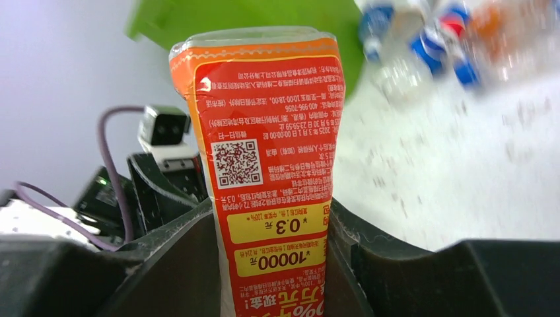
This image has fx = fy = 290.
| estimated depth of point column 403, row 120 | 0.416 m |
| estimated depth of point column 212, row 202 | 0.091 m |
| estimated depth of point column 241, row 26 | 0.454 m |
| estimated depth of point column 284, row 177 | 0.090 m |
